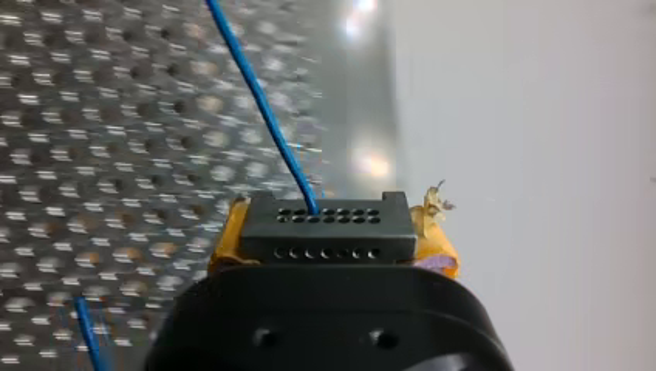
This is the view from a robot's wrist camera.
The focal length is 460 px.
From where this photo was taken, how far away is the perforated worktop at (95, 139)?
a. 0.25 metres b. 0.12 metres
a.
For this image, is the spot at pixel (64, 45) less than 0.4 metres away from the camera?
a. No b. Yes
b.
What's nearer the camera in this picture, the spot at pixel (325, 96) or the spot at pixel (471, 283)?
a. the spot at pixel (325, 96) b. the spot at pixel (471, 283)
a.
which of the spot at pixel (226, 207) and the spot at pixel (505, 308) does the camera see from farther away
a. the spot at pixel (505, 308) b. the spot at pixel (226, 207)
a.
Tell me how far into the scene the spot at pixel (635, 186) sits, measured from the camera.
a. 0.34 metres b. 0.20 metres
a.
